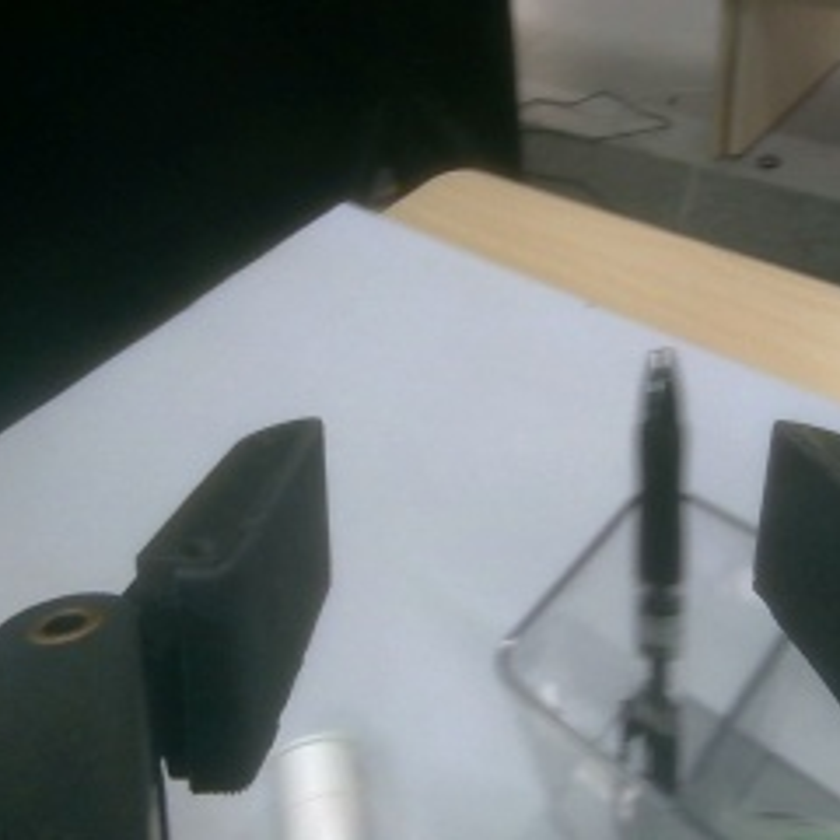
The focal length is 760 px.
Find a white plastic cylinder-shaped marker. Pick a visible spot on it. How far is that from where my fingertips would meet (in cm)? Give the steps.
Where the fingertips would meet: at (534, 478), depth ≈ 11.2 cm
White plastic cylinder-shaped marker: at (320, 778), depth ≈ 22.5 cm
Ahead = object depth - fingertip depth = 22.5 - 11.2 = 11.3 cm
Right of the fingertips ≈ -5.5 cm
Down from the fingertips ≈ 9.8 cm
Distance = √(ahead² + right² + down²) = √(11.3² + (-5.5)² + 9.8²) = 15.9 cm
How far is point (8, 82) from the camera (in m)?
0.656
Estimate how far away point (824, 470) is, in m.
0.088
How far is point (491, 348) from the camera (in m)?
0.379
